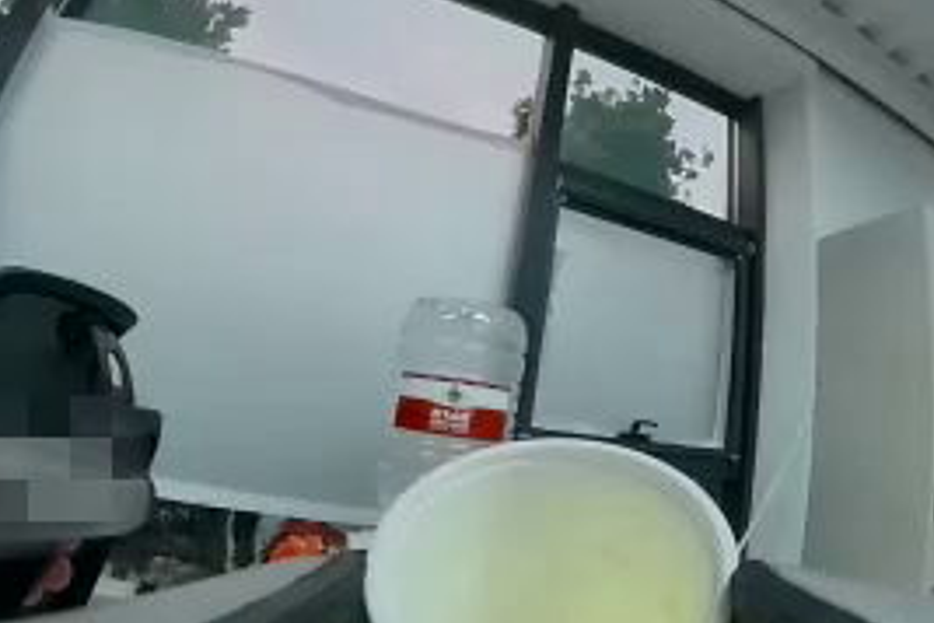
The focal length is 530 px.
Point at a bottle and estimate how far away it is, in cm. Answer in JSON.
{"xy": [463, 355], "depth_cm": 89.3}
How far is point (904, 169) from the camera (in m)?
2.056
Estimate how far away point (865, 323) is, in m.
1.433
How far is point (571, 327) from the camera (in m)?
1.612
